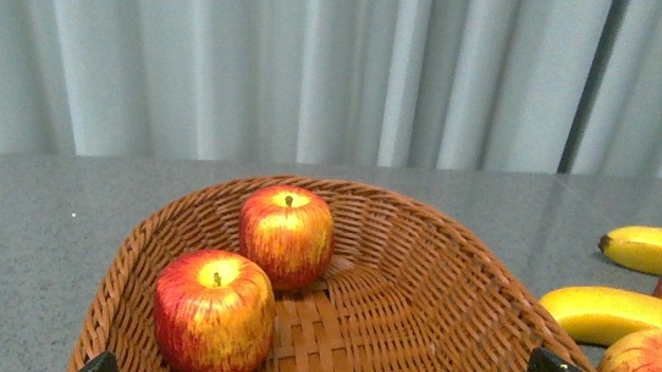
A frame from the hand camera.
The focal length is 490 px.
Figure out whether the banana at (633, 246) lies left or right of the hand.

right

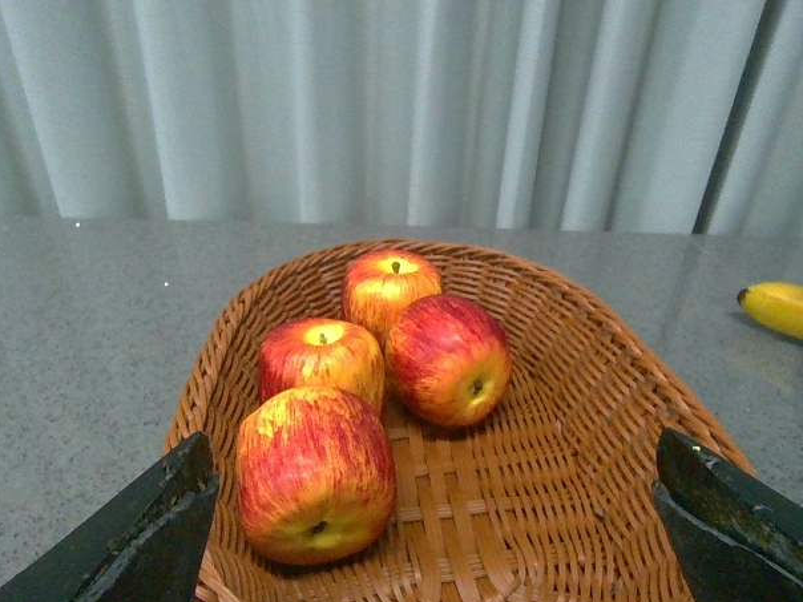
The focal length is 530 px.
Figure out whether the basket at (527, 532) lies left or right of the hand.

right

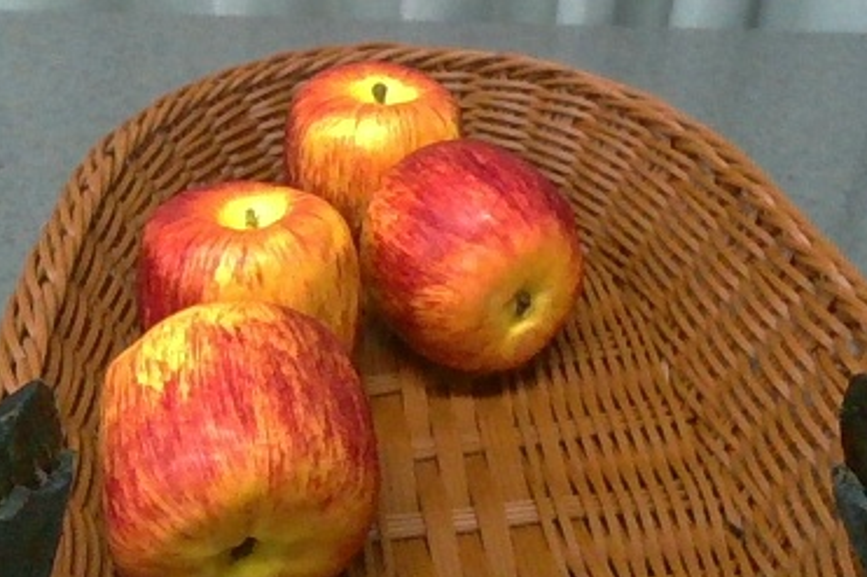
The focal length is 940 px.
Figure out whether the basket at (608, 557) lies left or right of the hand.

right

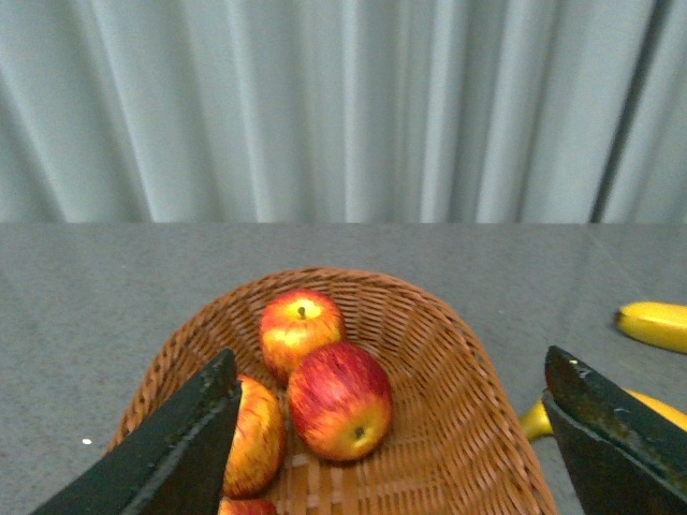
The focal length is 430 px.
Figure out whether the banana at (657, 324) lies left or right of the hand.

right

